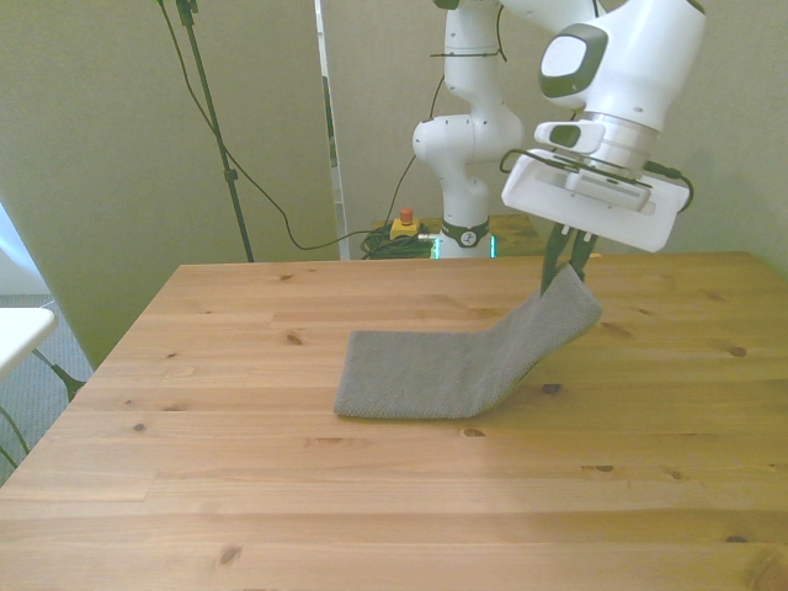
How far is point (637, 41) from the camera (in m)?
0.492
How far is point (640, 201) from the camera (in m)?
0.553
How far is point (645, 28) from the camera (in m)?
0.486
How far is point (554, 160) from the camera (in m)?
0.552
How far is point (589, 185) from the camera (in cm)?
55.9
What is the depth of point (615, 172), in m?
0.539
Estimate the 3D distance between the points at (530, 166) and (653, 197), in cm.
14.1
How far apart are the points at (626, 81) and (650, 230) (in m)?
0.167
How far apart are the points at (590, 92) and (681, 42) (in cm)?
9.3
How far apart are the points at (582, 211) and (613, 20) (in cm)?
20.5
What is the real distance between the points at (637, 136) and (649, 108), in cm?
2.9
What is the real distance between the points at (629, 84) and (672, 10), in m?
0.073
